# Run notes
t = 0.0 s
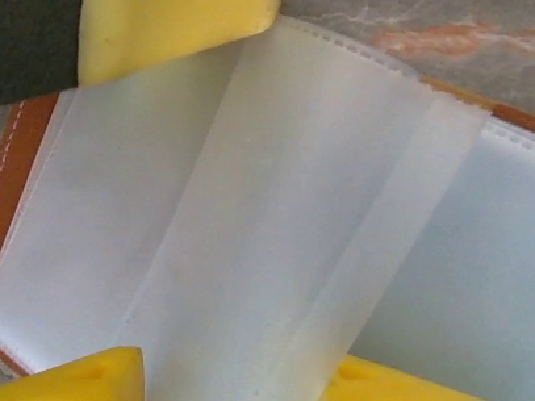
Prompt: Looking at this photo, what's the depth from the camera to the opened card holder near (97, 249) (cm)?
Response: 12.7 cm, roughly.

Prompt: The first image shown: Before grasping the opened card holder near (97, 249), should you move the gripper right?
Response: No.

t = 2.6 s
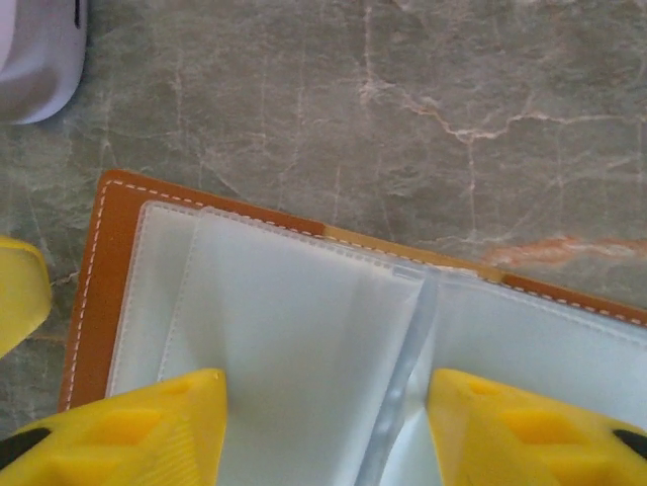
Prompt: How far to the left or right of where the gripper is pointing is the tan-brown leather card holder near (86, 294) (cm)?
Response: Close to 7.0 cm left.

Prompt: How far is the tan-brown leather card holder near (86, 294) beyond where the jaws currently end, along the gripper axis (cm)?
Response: The tan-brown leather card holder near (86, 294): 2.6 cm.

